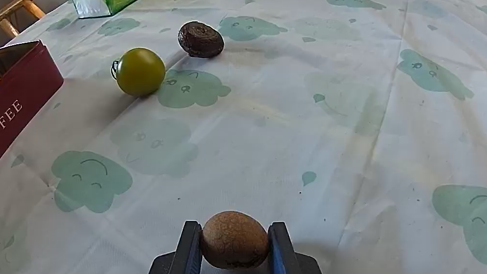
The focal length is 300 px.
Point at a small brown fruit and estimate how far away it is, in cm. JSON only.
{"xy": [234, 239], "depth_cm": 10.7}
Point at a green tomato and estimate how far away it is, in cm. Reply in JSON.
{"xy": [140, 71], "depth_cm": 19.7}
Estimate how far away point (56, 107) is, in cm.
23.0
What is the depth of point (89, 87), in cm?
24.0
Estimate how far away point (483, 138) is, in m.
0.140
